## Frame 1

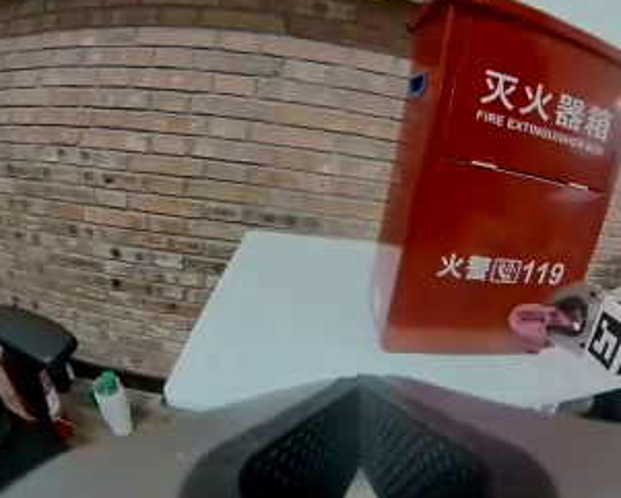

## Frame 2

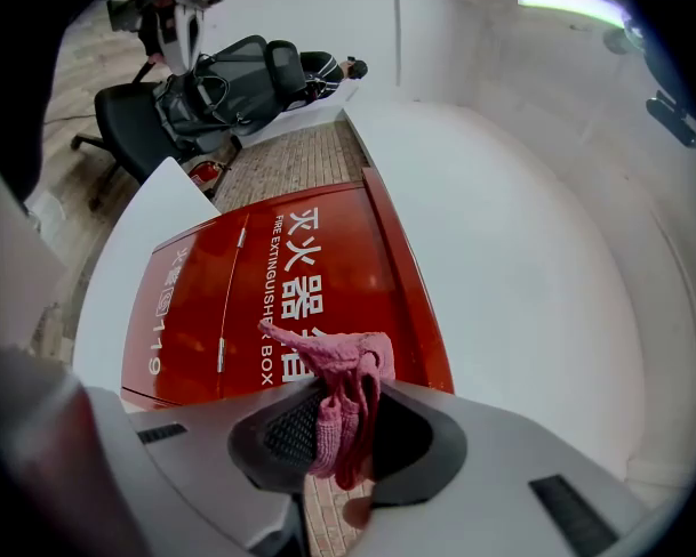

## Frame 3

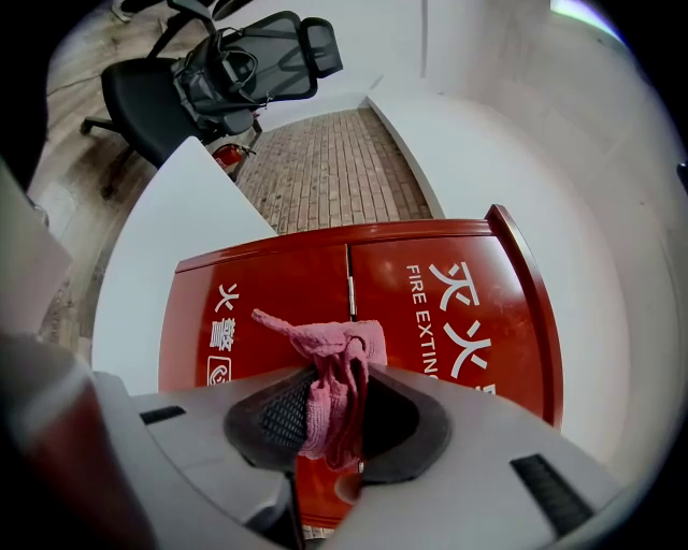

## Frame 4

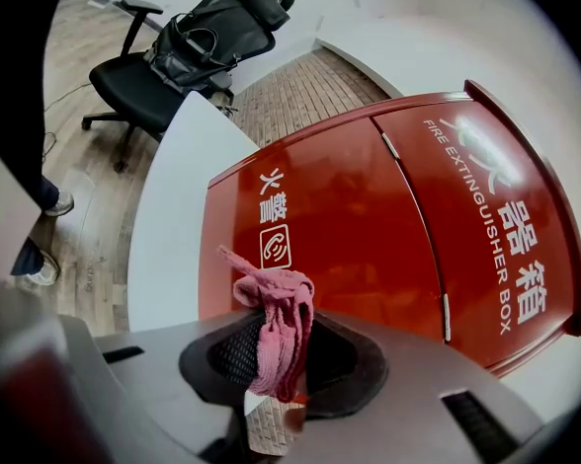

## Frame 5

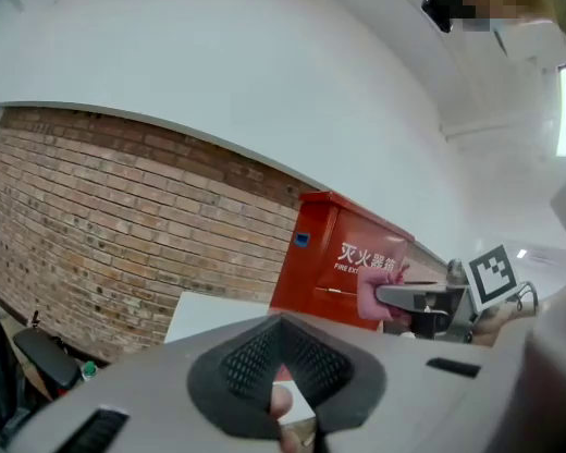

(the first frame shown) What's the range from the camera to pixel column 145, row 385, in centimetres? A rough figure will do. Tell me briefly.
Maybe 121 centimeters.
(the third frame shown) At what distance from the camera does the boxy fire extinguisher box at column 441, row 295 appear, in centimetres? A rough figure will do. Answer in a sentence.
I'd estimate 13 centimeters.
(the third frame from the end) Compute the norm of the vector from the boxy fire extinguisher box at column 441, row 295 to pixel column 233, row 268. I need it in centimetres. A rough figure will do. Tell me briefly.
About 23 centimeters, straight-line.
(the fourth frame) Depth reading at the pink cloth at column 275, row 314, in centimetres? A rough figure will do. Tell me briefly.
8 centimeters from the camera.
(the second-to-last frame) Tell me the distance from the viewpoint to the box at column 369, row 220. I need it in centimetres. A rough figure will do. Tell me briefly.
Estimated at 12 centimeters.
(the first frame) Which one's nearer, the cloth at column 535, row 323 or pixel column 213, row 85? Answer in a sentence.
The cloth at column 535, row 323 is nearer the lens.
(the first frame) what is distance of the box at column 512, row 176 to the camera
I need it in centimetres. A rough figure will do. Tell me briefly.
About 36 centimeters from the camera.
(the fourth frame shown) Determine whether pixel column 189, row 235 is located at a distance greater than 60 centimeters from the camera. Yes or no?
no
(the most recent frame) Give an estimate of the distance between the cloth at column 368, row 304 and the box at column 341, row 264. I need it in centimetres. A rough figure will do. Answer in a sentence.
They're about 17 centimeters apart.
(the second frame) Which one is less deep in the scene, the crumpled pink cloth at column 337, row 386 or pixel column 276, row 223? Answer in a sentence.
The crumpled pink cloth at column 337, row 386 is the nearer one.
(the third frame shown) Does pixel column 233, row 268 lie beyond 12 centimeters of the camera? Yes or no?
yes
